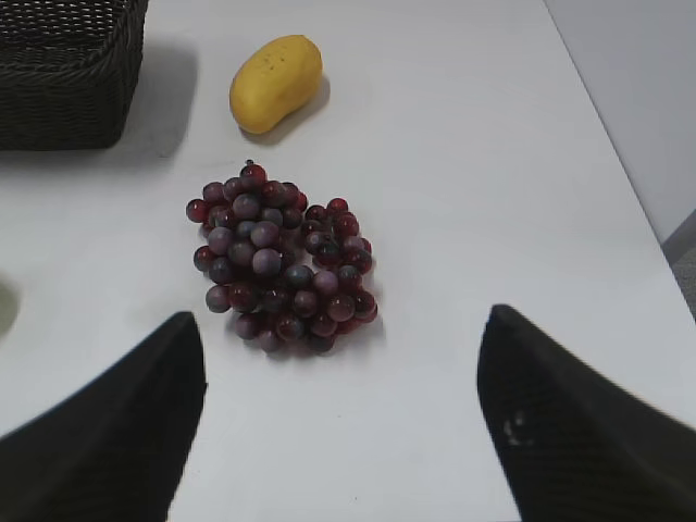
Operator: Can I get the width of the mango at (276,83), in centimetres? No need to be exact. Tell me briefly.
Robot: The mango at (276,83) has a width of 6cm.
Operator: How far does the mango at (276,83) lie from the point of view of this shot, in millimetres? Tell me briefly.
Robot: The camera sees the mango at (276,83) at a depth of 451mm.
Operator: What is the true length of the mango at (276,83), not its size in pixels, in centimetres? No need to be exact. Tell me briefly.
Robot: A ruler laid along the mango at (276,83) would read about 10cm.
